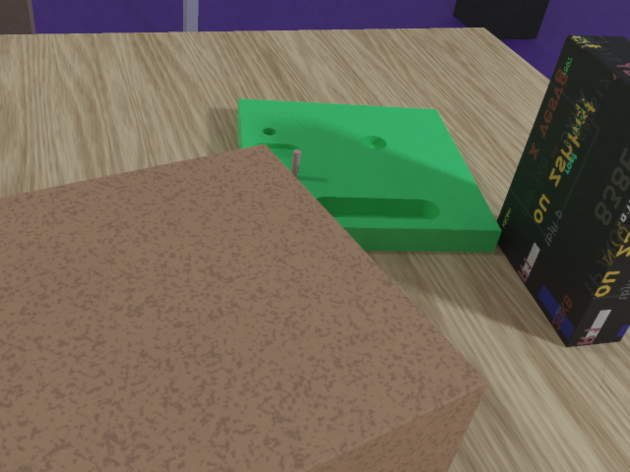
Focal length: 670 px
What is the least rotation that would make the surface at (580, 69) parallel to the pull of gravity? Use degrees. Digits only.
0
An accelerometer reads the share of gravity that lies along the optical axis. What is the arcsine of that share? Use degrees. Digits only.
39
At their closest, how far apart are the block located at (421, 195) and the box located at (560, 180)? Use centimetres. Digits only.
0.5
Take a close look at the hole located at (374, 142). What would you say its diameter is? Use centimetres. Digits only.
2.1
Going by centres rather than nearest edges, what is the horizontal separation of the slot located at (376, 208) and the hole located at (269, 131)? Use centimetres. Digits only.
11.7
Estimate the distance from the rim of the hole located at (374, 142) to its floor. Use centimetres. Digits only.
0.7
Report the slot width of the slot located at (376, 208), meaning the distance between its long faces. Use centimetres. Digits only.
2.3
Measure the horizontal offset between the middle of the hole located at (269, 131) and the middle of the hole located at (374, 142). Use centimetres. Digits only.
8.3
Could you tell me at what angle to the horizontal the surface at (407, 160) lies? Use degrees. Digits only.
0
